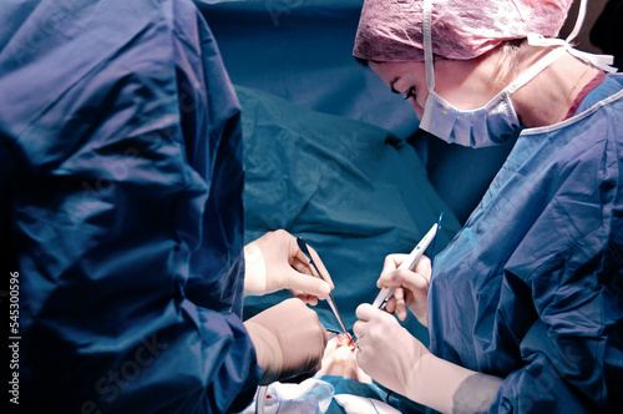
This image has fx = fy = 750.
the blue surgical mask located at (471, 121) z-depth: 32.1 in
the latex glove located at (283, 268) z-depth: 38.5 in
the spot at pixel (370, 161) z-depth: 45.5 in
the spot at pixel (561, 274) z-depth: 26.6 in
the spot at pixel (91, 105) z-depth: 21.4 in
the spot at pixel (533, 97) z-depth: 30.6 in
